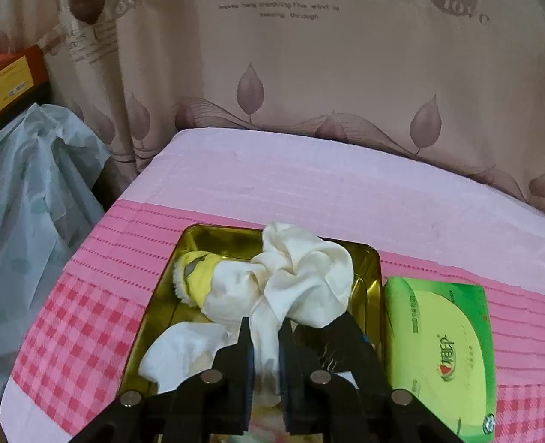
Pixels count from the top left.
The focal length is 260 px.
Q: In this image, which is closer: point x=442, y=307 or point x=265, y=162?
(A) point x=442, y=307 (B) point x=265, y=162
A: A
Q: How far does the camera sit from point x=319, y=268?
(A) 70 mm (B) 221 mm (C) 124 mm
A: C
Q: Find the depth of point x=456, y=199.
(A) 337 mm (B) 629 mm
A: A
